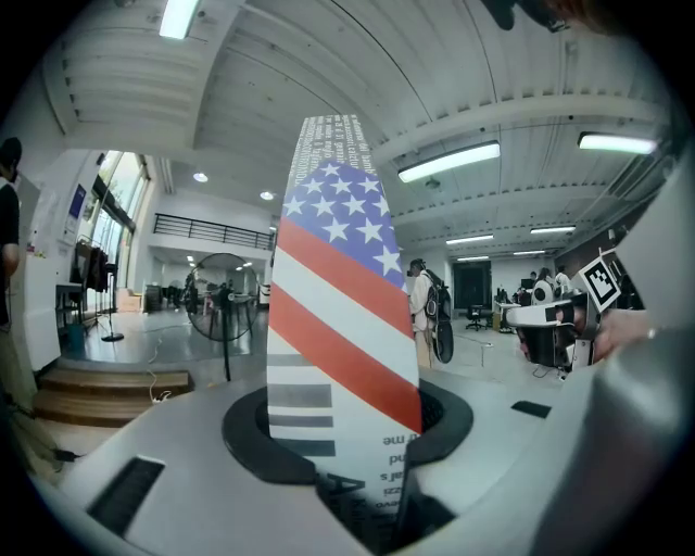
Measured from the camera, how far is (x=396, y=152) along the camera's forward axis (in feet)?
5.063

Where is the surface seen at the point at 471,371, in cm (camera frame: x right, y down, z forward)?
(189.8, 141.0, 194.8)

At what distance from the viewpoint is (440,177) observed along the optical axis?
83.76 inches

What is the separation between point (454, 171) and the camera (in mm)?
1928

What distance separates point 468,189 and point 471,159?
4.258 feet

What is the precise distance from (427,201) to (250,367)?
4025mm

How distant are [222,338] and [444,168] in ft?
9.462

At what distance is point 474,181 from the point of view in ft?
6.709

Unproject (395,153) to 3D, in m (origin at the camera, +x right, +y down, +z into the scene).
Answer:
(0.555, -1.439, 1.563)

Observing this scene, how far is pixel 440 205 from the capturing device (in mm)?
2915

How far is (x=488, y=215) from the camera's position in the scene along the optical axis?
9.672ft

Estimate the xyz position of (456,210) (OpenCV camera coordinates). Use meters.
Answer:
(2.158, -1.373, 2.747)

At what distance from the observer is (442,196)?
259.5 cm

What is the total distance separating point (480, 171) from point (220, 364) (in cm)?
440.8

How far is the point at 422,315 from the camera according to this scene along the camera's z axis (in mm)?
1819

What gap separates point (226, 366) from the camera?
4.141 ft

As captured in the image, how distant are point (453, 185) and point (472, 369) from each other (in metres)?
3.012
